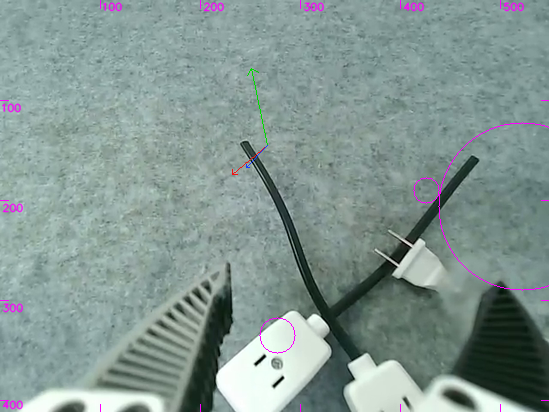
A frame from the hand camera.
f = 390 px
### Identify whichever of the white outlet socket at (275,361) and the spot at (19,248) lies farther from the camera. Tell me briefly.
That would be the spot at (19,248).

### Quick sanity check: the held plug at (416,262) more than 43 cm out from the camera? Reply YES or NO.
NO.

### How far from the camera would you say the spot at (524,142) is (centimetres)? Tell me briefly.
It's about 24.7 cm away.

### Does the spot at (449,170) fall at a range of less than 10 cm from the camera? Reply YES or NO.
NO.

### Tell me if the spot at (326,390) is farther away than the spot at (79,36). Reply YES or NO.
NO.

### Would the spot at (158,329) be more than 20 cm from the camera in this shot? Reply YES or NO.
NO.

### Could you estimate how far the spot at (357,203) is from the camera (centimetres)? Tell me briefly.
Depth: 23.2 cm.

